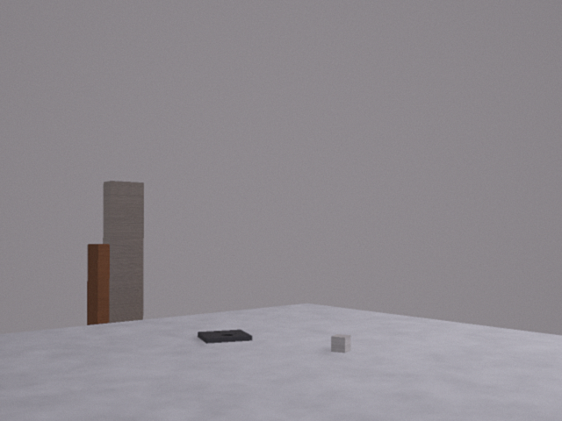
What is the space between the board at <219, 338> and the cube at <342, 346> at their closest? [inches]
6.6 inches.

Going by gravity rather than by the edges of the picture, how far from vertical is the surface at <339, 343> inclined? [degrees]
0 deg.

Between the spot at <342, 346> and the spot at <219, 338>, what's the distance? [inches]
9.0 inches.

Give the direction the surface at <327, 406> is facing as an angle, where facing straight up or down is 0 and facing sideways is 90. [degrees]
0 deg.

